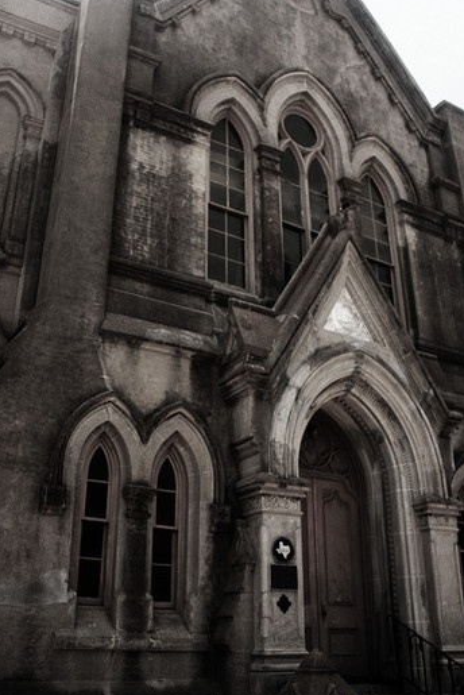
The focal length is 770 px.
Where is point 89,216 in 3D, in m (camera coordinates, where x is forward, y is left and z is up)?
(10.58, 1.98, 1.82)

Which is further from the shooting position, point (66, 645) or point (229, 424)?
point (229, 424)

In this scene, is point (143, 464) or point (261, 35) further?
point (261, 35)

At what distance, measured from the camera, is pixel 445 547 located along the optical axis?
11169 millimetres

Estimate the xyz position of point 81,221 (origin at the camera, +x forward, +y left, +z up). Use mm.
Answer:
(10477, 2074, 1729)

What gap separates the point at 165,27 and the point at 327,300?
577 centimetres

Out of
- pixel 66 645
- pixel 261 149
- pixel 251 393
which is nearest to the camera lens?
pixel 66 645

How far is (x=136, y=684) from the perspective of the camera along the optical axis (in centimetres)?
884

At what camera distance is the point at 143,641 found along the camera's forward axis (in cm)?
906

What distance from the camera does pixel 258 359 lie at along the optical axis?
34.2 ft

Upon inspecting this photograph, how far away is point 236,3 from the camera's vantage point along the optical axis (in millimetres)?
14413

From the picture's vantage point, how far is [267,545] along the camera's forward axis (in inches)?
375

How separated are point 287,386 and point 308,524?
2.39 m

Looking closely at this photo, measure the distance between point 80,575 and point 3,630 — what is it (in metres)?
1.19

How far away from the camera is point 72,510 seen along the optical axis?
356 inches

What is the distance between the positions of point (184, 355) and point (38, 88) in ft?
16.1

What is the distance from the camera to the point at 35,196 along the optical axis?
11.1 meters

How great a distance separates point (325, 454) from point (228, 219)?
4187 millimetres

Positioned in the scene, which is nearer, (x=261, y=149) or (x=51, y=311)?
(x=51, y=311)

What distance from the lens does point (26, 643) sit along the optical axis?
828 cm

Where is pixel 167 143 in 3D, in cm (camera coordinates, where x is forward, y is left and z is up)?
(1220, 103, 328)

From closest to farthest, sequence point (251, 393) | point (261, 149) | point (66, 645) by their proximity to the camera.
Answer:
1. point (66, 645)
2. point (251, 393)
3. point (261, 149)

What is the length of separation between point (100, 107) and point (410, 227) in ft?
22.5
